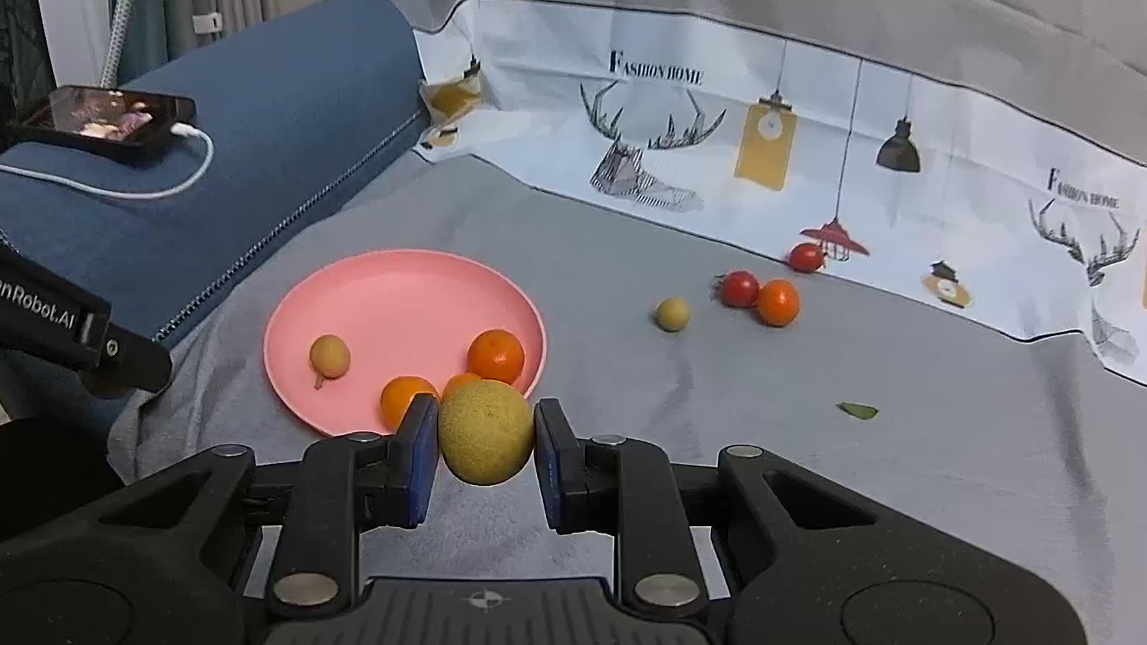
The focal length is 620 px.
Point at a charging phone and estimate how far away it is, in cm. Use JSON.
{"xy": [113, 124], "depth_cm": 37.1}
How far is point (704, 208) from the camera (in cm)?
61.5
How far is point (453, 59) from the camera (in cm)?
68.5
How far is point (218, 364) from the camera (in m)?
0.393
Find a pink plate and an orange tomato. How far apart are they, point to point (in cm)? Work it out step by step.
Pink plate: pixel (409, 312), depth ≈ 46.7 cm
Orange tomato: pixel (495, 356), depth ≈ 40.6 cm
Offset across the image ≈ 7.0 cm
Depth offset = 46.7 − 40.6 = 6.1 cm
Straight-line distance = √(offset across the image² + depth offset²) = √(7.0² + 6.1²) = 9.3 cm
